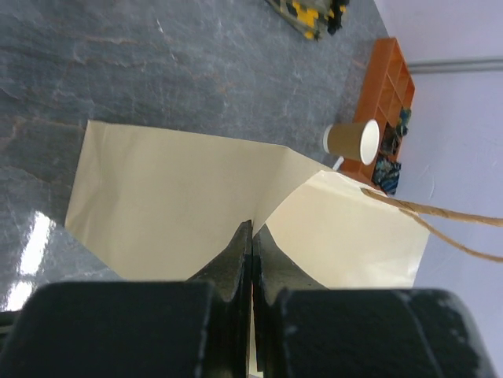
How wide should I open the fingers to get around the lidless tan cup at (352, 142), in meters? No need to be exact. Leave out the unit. 0.07
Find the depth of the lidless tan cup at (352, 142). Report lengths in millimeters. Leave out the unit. 607
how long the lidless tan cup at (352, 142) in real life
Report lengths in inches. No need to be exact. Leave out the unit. 5
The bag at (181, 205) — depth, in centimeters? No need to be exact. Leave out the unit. 19
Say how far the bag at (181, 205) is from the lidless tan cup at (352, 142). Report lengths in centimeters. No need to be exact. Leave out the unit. 49
